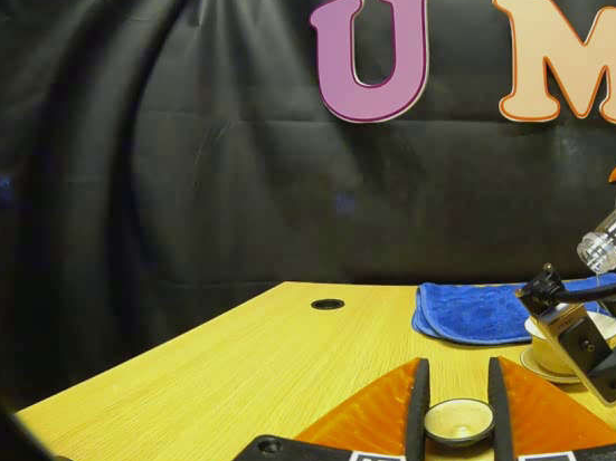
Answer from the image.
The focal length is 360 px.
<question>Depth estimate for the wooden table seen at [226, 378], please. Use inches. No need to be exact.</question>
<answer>13 in.</answer>
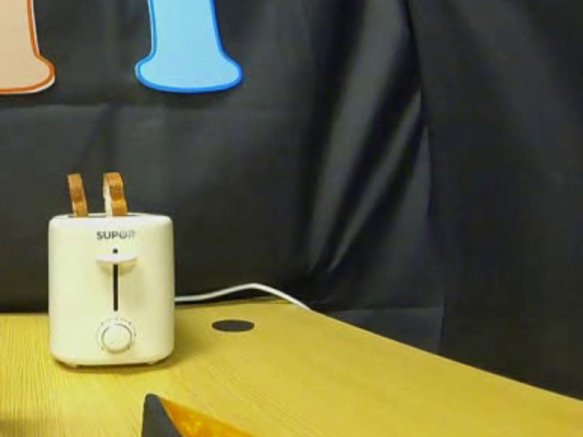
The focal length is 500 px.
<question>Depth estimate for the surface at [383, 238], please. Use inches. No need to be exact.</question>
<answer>35 in.</answer>
